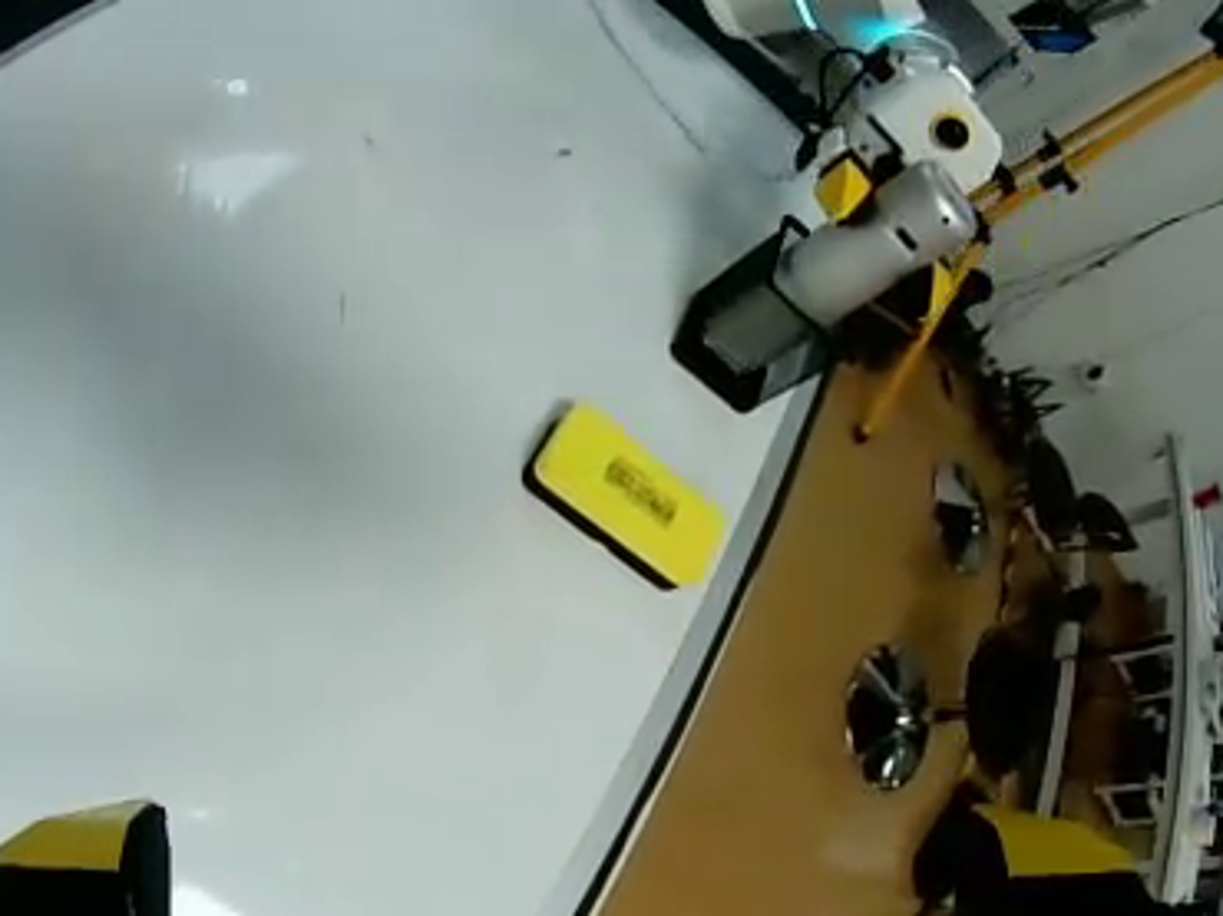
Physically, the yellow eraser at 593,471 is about 11.2 centimetres in length.
